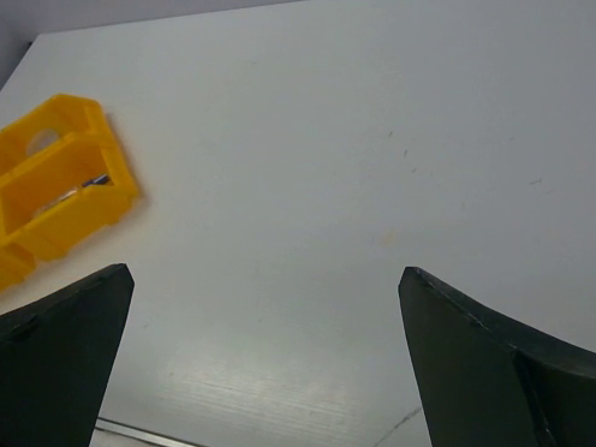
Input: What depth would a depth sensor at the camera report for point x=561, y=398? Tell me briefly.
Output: The camera is 6 cm from point x=561, y=398.
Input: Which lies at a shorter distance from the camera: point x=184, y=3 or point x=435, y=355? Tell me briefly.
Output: Point x=435, y=355 is closer.
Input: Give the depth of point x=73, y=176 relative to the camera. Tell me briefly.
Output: About 69 cm from the camera.
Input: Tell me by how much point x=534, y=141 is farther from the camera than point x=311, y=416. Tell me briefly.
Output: Point x=534, y=141 is 8 cm farther back.
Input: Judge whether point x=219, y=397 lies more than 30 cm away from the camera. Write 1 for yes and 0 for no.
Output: 1
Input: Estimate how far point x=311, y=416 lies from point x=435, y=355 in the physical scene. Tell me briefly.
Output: Best guess: 38 cm.
